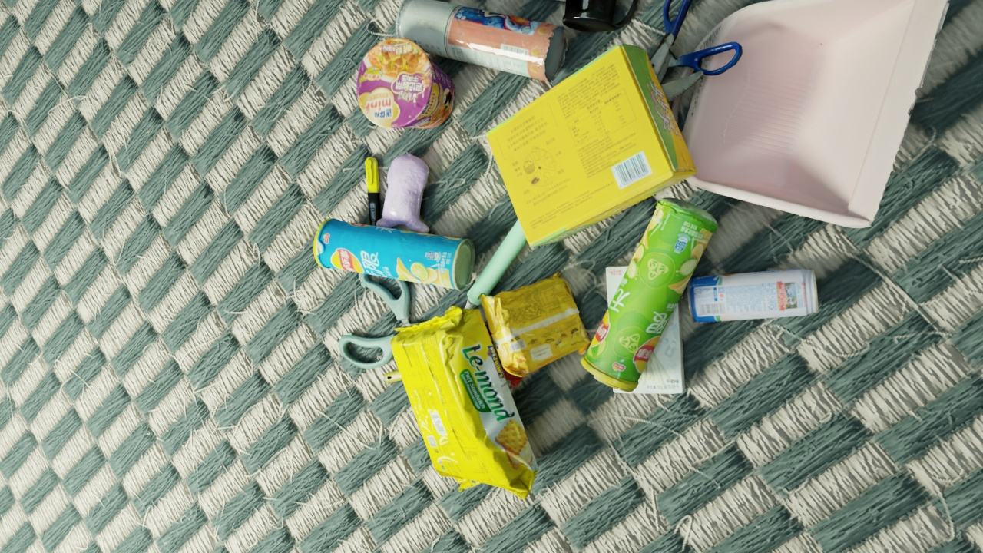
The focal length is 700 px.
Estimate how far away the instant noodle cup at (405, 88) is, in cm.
92.4
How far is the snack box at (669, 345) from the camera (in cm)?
85.6
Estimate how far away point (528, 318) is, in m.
0.841
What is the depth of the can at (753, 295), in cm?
79.4
